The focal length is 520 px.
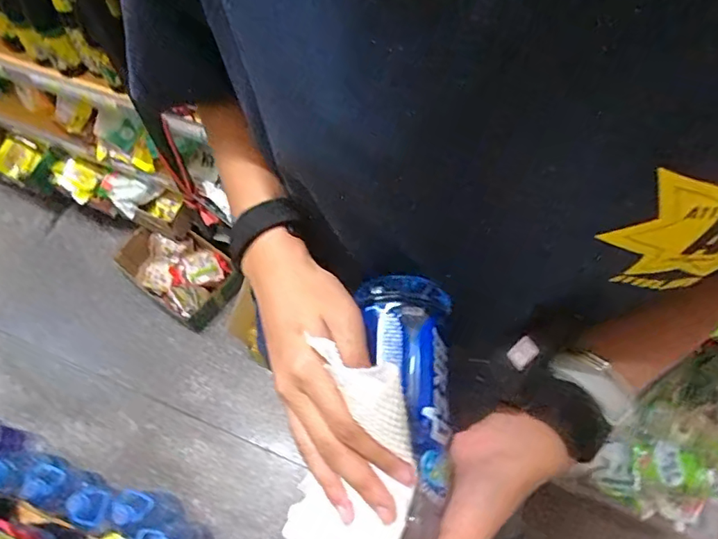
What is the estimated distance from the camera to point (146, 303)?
150.1cm

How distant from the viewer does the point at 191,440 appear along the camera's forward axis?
1307mm

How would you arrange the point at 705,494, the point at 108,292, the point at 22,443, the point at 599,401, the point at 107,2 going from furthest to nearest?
1. the point at 108,292
2. the point at 22,443
3. the point at 705,494
4. the point at 107,2
5. the point at 599,401

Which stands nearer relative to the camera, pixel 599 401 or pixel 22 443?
pixel 599 401

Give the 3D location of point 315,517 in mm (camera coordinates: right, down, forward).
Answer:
(-27, 152, 321)

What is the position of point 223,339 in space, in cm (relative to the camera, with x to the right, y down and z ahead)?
(-37.0, 19.1, 142.6)

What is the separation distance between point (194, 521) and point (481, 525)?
3.573 feet

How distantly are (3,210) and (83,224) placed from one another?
23.8 centimetres

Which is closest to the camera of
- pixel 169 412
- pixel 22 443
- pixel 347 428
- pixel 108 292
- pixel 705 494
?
pixel 347 428

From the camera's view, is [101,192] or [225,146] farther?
[101,192]

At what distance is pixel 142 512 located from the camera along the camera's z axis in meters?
1.052

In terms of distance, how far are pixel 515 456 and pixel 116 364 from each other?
1317 millimetres

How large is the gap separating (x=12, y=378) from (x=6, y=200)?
561 mm

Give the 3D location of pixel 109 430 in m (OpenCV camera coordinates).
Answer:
(-0.629, 0.407, 1.312)

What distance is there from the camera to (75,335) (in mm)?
1434

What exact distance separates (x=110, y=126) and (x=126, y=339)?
566mm

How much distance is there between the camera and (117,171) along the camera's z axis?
1.311 metres

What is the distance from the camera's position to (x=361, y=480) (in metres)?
0.292

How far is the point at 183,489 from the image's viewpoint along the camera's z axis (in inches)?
48.06

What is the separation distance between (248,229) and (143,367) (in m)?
1.190

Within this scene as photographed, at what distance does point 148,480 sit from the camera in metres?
1.258

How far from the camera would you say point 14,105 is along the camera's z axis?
4.642 feet

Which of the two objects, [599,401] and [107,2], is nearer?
[599,401]
